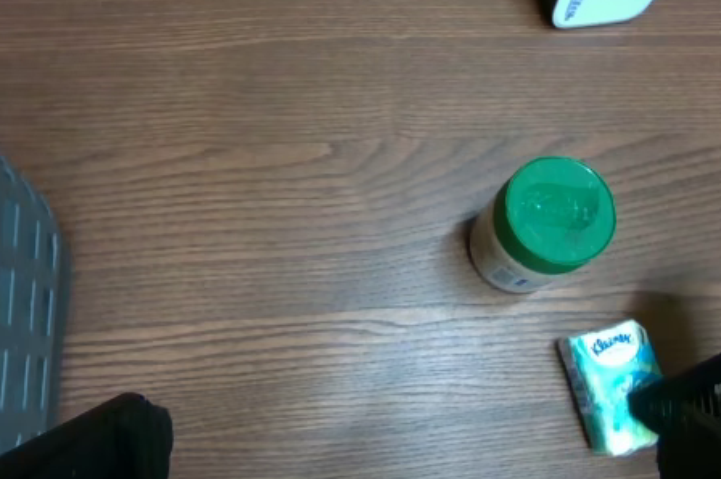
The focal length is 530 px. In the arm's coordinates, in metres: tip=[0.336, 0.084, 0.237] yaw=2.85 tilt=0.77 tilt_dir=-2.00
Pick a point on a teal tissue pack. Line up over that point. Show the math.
Teal tissue pack: at (609, 359)
Where the gripper would land: (359, 409)
Gap right in the image ≈ 0.155 m
Gap up in the image ≈ 0.031 m
Image right, in the arm's axes = (cos(yaw), sin(yaw)) = (cos(2.85), sin(2.85)) = (-0.958, 0.287)
Image up, in the arm's axes = (-sin(yaw), cos(yaw)) = (-0.287, -0.958)
Move = gap right × image right + gap up × image up = 0.155 × (-0.958, 0.287) + 0.031 × (-0.287, -0.958) = (-0.157, 0.015) m
New position = tip + move = (0.336, 0.084) + (-0.157, 0.015) = (0.179, 0.099) m
Length of the move = √((-0.157)² + 0.015²) = 0.158 m
Lined up before the move (within 0.02 m)? 0.158 ≥ 0.02, so no
